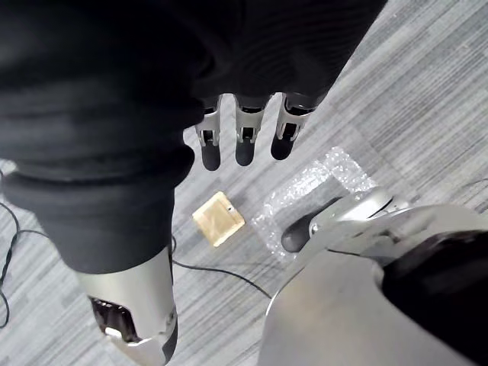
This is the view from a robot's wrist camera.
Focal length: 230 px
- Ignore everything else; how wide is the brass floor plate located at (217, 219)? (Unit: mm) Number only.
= 109
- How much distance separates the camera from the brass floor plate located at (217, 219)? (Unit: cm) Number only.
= 61.4
